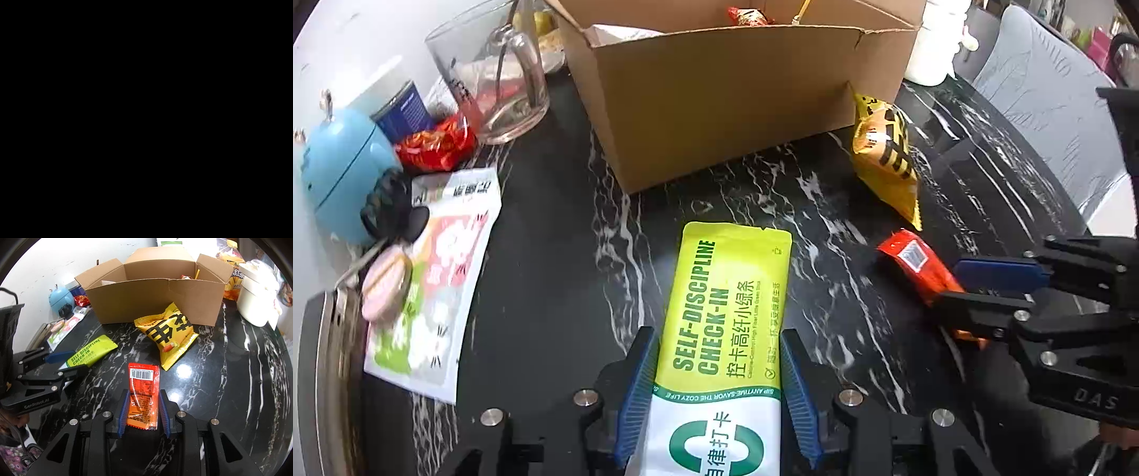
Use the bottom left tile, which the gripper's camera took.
1. Guess how far pixel (49, 357) is from the lens. Roughly is fine. Don't use digits.
thirteen centimetres
2. With the glossy black bench seen at (238, 384) as zero, what's the depth of pixel (92, 293)? Roughly is fine. Don't use digits.
four centimetres
3. Tell me the distance from the viewpoint to pixel (167, 360). Roughly is fine. Don't use digits.
fourteen centimetres
4. So how far away from us is the puffy yellow bag seen at (166, 333) in this picture? Roughly is fine. Don't use digits.
thirteen centimetres
5. Please give distance of the small orange-red sachet seen at (144, 395) from the glossy black bench seen at (238, 384). Roughly is fine. Don't use digits.
thirteen centimetres
6. What is the distance between the camera and the small orange-red sachet seen at (144, 395)? Roughly is fine. Don't use digits.
twelve centimetres
7. What's the z-distance of pixel (226, 416) from the camera? Roughly is fine. Don't use digits.
ten centimetres
8. How far are pixel (167, 360) and the puffy yellow bag seen at (166, 333) from each other? Roughly is fine. Don't use digits.
three centimetres
